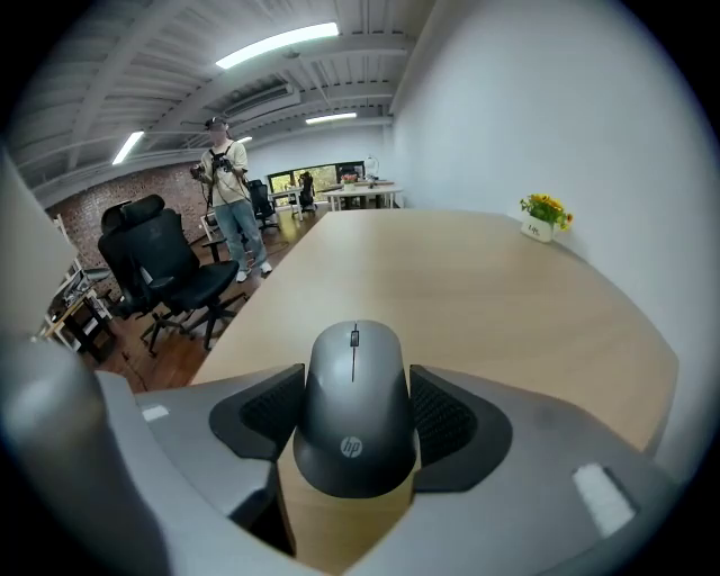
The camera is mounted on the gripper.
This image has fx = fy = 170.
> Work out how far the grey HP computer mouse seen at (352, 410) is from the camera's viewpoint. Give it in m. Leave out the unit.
0.07
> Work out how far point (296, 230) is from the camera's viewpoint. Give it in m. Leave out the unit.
3.47
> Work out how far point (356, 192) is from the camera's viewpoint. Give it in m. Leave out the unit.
1.64
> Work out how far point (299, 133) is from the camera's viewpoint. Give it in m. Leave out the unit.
4.38
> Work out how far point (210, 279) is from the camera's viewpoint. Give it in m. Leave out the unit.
1.01
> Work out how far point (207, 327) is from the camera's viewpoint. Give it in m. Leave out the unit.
1.03
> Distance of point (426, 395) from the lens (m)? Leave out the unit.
0.07
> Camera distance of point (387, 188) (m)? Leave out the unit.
1.89
